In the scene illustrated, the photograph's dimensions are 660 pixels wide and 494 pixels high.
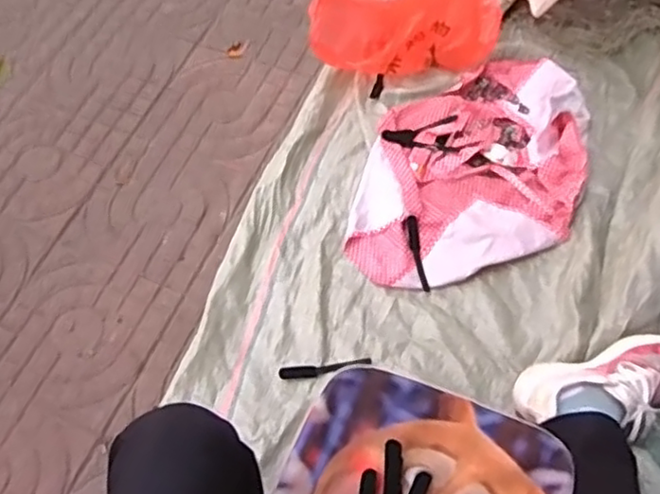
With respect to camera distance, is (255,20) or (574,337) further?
(255,20)

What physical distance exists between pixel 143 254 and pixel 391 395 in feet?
1.835

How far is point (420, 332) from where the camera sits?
100.3cm

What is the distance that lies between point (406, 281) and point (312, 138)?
0.317 metres

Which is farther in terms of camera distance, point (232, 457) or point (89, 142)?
point (89, 142)

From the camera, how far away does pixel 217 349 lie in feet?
3.208

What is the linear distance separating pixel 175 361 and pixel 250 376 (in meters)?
0.120

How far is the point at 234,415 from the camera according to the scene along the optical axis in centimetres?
91.9

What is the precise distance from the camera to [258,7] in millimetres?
1376

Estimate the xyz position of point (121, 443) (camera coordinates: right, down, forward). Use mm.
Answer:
(-160, 151, 492)

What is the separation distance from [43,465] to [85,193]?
47.4cm

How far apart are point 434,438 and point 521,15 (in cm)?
95.4

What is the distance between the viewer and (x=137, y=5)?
138.9 centimetres

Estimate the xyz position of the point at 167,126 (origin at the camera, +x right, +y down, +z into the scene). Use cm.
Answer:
(-30.4, -22.4, 122.0)

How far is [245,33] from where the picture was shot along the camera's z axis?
1.332 m

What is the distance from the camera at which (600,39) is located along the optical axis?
1.295 m

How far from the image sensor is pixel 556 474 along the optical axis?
650mm

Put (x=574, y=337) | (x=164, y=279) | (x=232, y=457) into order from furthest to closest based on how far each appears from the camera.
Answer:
(x=164, y=279) > (x=574, y=337) > (x=232, y=457)

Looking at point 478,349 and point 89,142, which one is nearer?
point 478,349

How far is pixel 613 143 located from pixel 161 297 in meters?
0.810

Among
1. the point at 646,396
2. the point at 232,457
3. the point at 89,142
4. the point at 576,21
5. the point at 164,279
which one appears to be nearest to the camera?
the point at 232,457

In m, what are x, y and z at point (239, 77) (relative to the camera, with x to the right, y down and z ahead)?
(-0.176, -0.324, 1.271)

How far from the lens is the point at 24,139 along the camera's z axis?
1191 millimetres
